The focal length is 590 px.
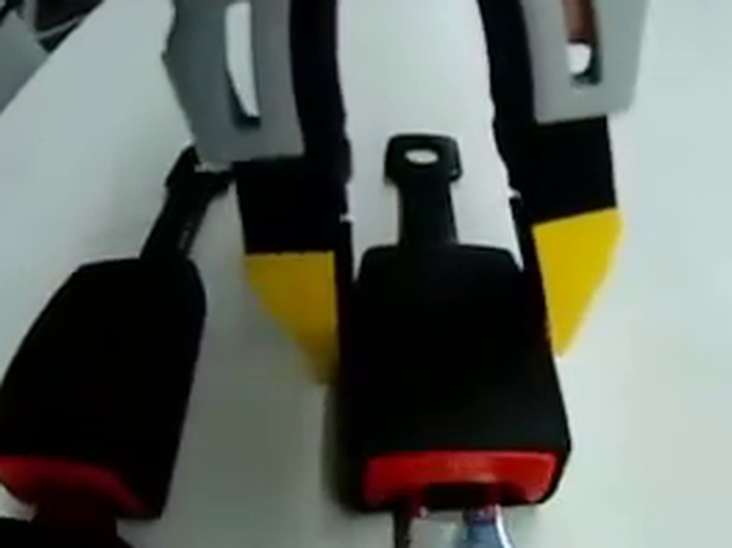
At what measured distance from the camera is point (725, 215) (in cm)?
21.4

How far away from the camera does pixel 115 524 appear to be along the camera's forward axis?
0.441ft

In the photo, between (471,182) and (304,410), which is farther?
(471,182)

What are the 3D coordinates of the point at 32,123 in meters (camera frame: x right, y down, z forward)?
(-0.189, -0.096, 0.291)

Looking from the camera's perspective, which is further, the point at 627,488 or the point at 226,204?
the point at 226,204

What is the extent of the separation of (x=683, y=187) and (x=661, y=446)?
5.06 inches

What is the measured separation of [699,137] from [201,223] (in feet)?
0.755

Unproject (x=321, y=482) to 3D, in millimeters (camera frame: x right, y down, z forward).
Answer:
(-12, 53, 146)

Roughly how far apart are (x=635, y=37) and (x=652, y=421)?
10.8 centimetres

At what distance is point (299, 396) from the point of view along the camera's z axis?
164 mm

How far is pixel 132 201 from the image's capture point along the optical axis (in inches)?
9.04

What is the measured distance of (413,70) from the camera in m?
0.287

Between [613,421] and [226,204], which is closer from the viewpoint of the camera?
[613,421]

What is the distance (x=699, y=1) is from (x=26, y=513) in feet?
1.801

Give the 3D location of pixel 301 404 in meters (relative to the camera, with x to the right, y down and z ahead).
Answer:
(-0.018, 0.036, 0.162)

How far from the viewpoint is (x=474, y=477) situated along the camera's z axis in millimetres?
119

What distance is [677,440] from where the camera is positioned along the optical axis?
148 millimetres

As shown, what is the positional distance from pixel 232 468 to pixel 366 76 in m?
0.204

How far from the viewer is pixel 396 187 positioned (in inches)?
8.50

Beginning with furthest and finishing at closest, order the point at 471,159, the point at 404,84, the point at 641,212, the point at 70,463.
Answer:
the point at 404,84 → the point at 471,159 → the point at 641,212 → the point at 70,463

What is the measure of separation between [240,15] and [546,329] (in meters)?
0.306

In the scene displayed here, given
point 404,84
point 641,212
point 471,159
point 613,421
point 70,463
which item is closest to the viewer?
point 70,463

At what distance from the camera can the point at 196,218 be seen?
0.697 ft
